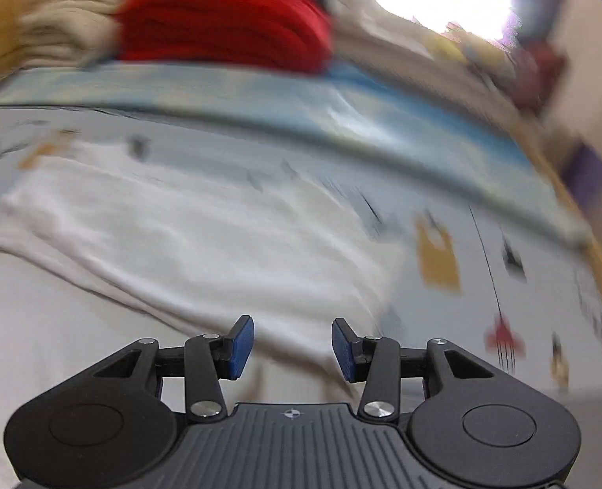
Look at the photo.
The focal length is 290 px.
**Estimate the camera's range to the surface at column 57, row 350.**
roughly 0.174 meters

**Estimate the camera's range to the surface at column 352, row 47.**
roughly 0.957 meters

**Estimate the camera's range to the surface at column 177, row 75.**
roughly 0.570 meters

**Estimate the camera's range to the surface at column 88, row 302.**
roughly 0.211 meters

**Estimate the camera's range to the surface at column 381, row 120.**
roughly 0.594 meters

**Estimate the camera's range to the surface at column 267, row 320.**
roughly 0.240 meters

